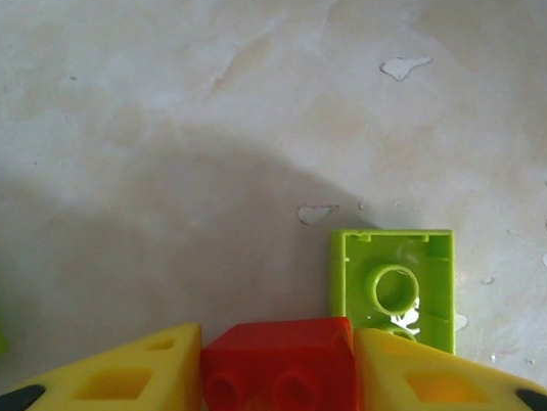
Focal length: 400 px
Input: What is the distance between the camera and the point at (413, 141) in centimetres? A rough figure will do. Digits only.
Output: 12
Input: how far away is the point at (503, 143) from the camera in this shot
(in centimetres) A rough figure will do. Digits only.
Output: 13
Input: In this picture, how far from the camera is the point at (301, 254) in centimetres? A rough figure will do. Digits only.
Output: 11
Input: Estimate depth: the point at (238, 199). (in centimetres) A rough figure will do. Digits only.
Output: 11
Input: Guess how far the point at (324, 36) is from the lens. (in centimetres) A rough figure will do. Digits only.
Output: 12
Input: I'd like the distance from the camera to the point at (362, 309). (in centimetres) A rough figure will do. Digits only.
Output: 11
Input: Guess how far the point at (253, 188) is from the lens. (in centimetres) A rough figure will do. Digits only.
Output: 11
